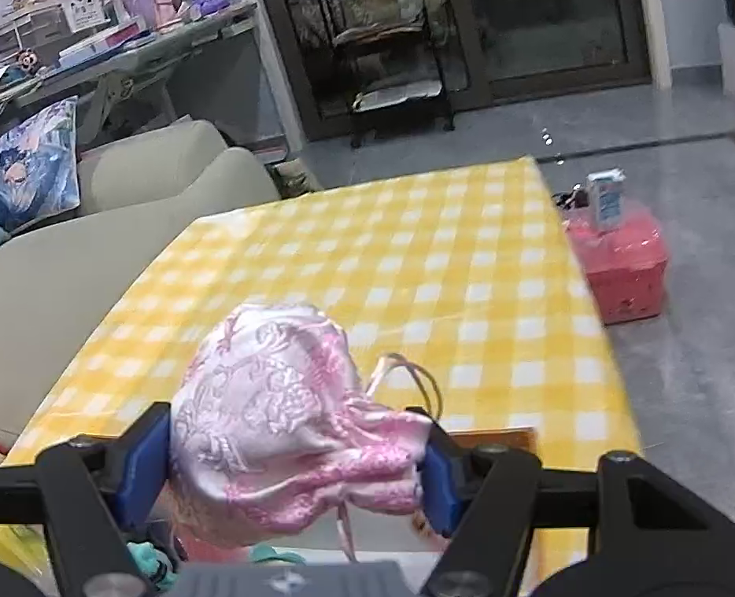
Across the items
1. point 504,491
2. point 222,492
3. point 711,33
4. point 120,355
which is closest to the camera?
point 504,491

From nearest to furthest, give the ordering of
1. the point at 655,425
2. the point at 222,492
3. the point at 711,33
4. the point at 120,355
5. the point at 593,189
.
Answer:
the point at 222,492 < the point at 120,355 < the point at 655,425 < the point at 593,189 < the point at 711,33

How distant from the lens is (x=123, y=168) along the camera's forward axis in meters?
1.231

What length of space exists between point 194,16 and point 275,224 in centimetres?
159.2

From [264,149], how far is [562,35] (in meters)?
1.419

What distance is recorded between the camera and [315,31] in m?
2.358

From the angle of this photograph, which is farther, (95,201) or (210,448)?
(95,201)

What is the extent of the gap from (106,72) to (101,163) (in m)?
0.243

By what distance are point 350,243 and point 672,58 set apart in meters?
2.171

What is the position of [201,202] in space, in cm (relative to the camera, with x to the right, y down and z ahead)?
(-32.9, -19.1, 112.9)

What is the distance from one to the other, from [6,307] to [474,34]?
2123mm

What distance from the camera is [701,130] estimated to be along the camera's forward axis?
1.755 metres

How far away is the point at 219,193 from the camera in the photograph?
47.14 inches

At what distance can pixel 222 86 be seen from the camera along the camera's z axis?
2.396 m

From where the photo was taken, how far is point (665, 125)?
1850 millimetres

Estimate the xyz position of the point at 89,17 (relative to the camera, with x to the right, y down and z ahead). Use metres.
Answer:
(-0.972, -1.013, 1.768)

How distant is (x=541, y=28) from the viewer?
2.312 metres

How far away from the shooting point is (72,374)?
0.625 m

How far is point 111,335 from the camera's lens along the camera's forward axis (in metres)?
0.682

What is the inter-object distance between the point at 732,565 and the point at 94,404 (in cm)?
60.9

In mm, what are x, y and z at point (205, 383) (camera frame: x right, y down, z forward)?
(-37, 20, 131)

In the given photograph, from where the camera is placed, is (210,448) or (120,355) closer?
(210,448)
